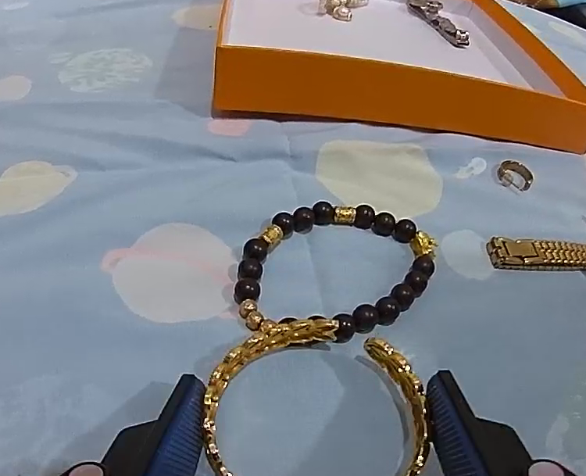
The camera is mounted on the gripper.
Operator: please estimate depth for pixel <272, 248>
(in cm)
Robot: 16.3 cm
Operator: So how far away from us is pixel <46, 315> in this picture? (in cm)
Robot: 13.5 cm
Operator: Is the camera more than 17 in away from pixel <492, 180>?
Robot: no
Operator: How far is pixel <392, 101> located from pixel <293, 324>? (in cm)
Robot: 12.3 cm
